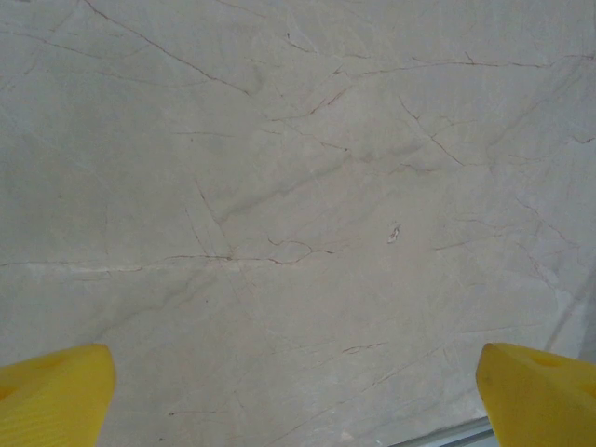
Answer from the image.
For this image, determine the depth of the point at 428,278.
Approximately 217 mm
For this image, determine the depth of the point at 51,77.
Approximately 110 mm
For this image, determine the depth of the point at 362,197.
Approximately 176 mm
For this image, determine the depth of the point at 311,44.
Approximately 140 mm
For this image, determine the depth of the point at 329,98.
Approximately 151 mm
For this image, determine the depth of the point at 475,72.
Approximately 178 mm
